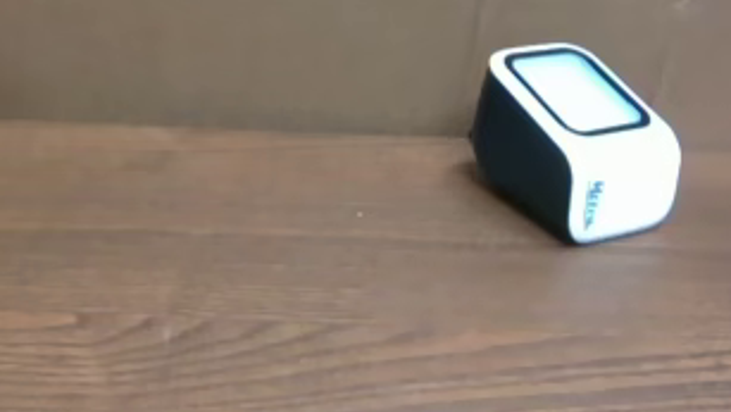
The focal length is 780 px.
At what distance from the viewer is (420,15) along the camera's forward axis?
0.605 metres

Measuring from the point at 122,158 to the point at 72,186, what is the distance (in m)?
0.057

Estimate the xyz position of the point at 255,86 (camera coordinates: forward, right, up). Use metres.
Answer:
(0.622, -0.090, 0.096)

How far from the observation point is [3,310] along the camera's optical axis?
38.0cm

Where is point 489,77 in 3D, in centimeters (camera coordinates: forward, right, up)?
(53.1, 7.8, 8.4)

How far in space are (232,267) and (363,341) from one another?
94mm

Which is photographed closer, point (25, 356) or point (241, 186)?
point (25, 356)

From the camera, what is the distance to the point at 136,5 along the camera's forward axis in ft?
1.915

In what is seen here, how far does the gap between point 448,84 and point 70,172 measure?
30.1 cm

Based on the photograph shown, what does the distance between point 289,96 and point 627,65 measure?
0.260 meters

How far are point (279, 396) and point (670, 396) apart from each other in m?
0.185

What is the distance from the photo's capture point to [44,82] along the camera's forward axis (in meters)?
0.607

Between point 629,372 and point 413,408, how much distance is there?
0.116 metres

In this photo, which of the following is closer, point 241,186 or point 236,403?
point 236,403

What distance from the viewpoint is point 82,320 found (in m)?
0.381

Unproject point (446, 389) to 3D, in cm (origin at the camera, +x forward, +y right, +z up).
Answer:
(37.4, 3.6, -8.7)

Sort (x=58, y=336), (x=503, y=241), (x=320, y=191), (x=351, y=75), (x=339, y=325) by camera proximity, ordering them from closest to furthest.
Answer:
(x=58, y=336) → (x=339, y=325) → (x=503, y=241) → (x=320, y=191) → (x=351, y=75)

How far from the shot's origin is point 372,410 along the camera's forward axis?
1.159 feet

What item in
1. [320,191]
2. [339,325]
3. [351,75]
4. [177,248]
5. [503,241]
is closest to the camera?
[339,325]

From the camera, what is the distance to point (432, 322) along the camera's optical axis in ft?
1.374

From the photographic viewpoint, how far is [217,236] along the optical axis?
47.0 cm

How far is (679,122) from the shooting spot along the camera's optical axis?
668 mm

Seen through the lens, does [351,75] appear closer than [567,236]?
No
